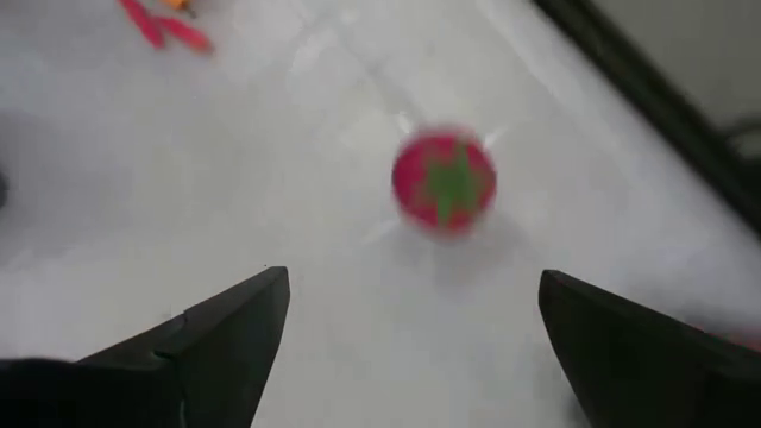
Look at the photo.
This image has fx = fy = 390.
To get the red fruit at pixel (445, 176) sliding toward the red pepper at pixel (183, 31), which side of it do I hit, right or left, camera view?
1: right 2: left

1

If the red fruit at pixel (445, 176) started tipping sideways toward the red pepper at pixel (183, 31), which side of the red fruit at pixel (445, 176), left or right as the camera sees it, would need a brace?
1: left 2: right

1

